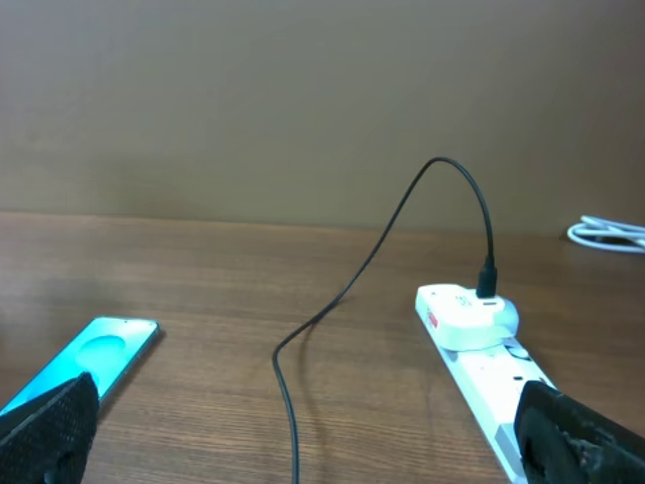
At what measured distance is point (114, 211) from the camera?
0.66 meters

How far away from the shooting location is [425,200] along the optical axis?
627 millimetres

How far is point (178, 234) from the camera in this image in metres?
0.61

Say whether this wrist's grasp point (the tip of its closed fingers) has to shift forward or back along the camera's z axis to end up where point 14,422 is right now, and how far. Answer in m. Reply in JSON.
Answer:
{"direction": "back", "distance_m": 0.026}

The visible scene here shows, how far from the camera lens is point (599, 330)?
17.14 inches

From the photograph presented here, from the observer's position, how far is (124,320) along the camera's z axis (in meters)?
0.41

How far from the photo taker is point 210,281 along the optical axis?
49.4 centimetres

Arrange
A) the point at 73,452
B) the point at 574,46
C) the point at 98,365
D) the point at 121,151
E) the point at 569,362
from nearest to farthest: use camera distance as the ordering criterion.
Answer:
1. the point at 73,452
2. the point at 98,365
3. the point at 569,362
4. the point at 574,46
5. the point at 121,151

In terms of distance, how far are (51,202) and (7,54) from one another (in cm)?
21.2

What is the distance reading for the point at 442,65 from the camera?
0.55 meters

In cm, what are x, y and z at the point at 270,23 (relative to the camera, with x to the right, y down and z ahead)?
(-6.5, -27.2, 53.7)

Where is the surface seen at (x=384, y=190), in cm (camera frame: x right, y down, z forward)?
(8.8, -7.4, 62.4)

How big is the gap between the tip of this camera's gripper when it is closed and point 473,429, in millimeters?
272

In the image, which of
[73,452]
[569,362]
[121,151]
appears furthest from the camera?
[121,151]

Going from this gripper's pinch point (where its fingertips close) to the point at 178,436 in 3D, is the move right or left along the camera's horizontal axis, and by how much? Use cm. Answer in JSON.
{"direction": "left", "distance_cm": 9.9}

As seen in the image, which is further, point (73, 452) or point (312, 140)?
point (312, 140)

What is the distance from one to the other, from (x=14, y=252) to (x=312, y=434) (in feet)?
1.55

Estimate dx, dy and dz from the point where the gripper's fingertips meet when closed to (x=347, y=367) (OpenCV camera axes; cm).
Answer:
(2.4, 7.3, 27.9)

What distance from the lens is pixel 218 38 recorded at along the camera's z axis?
1.793ft

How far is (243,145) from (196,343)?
30.9 cm

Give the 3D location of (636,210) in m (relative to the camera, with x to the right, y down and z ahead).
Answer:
(0.437, -0.044, 0.618)

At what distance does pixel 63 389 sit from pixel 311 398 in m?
0.28

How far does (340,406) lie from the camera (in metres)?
0.34

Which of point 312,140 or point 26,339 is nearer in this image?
point 26,339

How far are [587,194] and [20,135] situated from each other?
0.81 meters

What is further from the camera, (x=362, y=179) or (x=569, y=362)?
(x=362, y=179)

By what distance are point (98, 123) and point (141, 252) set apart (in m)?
0.20
